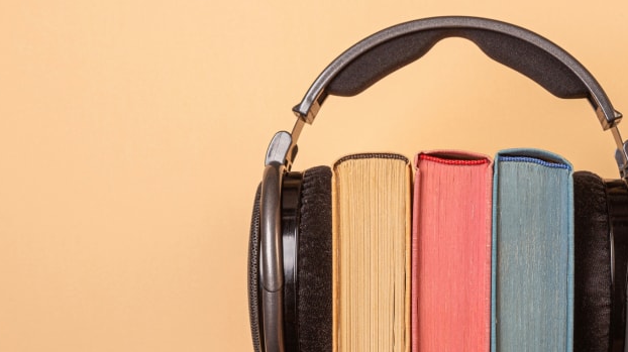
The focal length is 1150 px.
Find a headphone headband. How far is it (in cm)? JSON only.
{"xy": [481, 34], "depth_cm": 58.0}
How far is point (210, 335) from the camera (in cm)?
68.8
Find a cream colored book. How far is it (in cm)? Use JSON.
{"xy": [371, 285], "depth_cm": 54.6}
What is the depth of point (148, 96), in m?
0.690
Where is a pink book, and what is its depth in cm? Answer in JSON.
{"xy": [450, 283], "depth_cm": 54.8}
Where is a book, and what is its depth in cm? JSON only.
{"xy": [531, 285], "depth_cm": 54.8}
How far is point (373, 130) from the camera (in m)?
0.684
